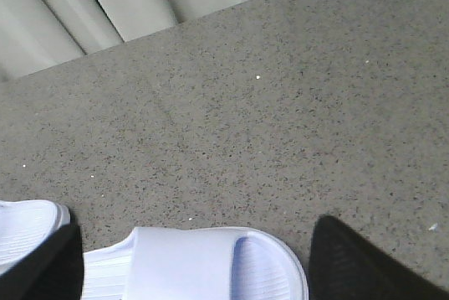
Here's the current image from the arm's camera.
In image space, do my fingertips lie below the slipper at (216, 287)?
No
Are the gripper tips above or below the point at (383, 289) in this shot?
Above
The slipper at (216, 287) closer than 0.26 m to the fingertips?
Yes
